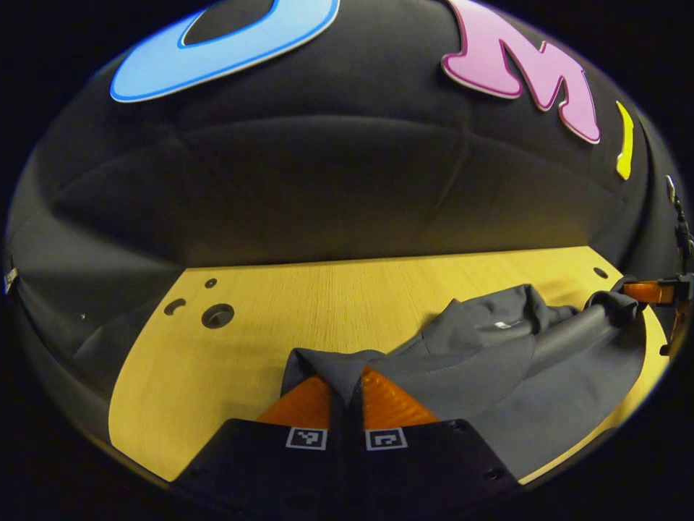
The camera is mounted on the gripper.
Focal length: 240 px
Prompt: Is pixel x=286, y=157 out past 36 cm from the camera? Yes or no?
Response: no

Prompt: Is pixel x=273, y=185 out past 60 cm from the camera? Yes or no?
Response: no

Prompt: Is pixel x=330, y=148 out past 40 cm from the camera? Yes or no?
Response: no

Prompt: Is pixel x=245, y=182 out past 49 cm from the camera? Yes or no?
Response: no

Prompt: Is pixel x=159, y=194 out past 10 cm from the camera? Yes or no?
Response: yes

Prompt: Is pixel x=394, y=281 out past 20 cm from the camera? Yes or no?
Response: yes

